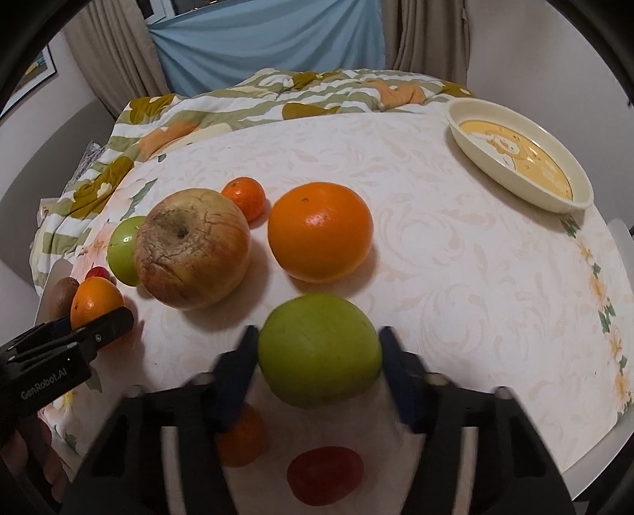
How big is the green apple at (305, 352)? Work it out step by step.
Actual span ≈ 5.0 cm
Opposite edges: (259, 366), (376, 332)
Span in pixels = √((376 - 259)² + (366 - 332)²) = 122 px
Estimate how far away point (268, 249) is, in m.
0.16
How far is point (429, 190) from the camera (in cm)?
17.4
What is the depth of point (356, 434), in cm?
10.0
